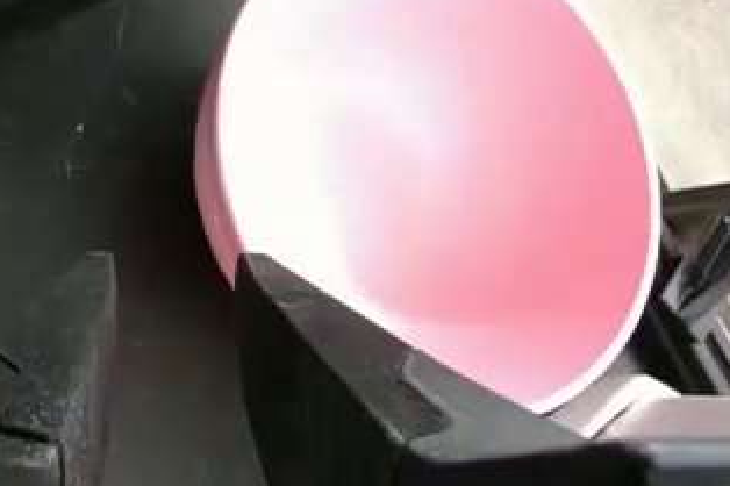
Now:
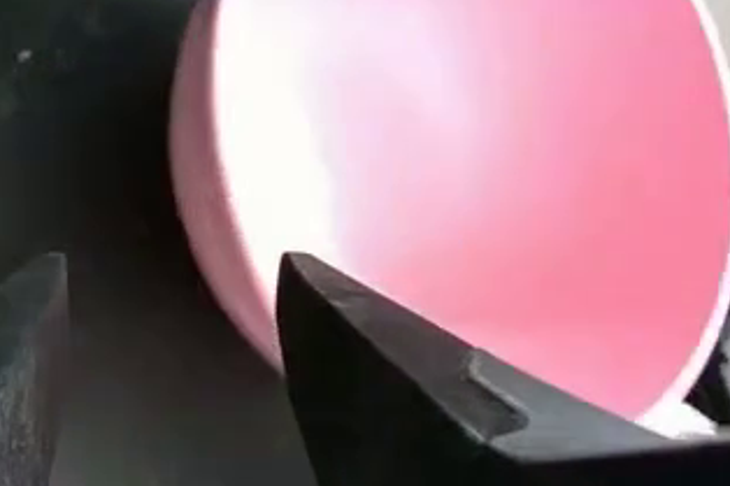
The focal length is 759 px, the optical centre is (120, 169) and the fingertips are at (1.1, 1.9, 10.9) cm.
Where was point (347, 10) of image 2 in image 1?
[333, 73]
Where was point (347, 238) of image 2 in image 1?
[352, 252]
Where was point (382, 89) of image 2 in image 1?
[370, 131]
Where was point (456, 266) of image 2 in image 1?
[442, 270]
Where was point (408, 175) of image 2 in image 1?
[398, 198]
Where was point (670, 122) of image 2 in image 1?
[601, 146]
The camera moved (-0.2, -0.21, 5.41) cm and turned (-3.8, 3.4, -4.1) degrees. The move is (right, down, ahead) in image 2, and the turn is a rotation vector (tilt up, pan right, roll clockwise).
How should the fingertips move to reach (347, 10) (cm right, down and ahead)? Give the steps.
Same point in image 1: (333, 73)
Lens distortion: small
With the camera's turn undone = (333, 73) rotated by (3.8, -3.4, 4.1) degrees = (295, 37)
Disparity in x = 295 − 347 = -52 px
Pixels from centre = 295 − 120 = 175 px
Depth = (focal length × move right − pixels from centre × move ahead) ÷ disparity = (759 × (-0.2) − 175 × 5.41) ÷ (-52) = (-151.8 − 946.75) ÷ (-52) = -1098.55 ÷ (-52) = 21.1 cm
Right of the camera = (x − centre x) × depth ÷ focal length = (347 − 120) × 21.1 ÷ 759 = 6.3 cm
Down from the camera = (y − centre y) × depth ÷ focal length = (10 − 169) × 21.1 ÷ 759 = -4.4 cm
Offset = (right, down, depth) − fingertips = (6.3, -4.4, 21.1) − (1.1, 1.9, 10.9) = (5.2, -6.3, 10.2) cm
Between the fingers? no
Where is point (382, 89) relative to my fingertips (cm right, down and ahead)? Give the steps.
Same point in image 1: (370, 131)
Lens distortion: small
With the camera's turn undone = (370, 131) rotated by (3.8, -3.4, 4.1) degrees = (326, 98)
Disparity in x = 326 − 382 = -56 px
Pixels from centre = 326 − 120 = 206 px
Depth = (focal length × move right − pixels from centre × move ahead) ÷ disparity = (759 × (-0.2) − 206 × 5.41) ÷ (-56) = (-151.8 − 1114.46) ÷ (-56) = -1266.26 ÷ (-56) = 22.6 cm
Right of the camera = (x − centre x) × depth ÷ focal length = (382 − 120) × 22.6 ÷ 759 = 7.8 cm
Down from the camera = (y − centre y) × depth ÷ focal length = (89 − 169) × 22.6 ÷ 759 = -2.4 cm
Offset = (right, down, depth) − fingertips = (7.8, -2.4, 22.6) − (1.1, 1.9, 10.9) = (6.7, -4.3, 11.7) cm
Between the fingers? no
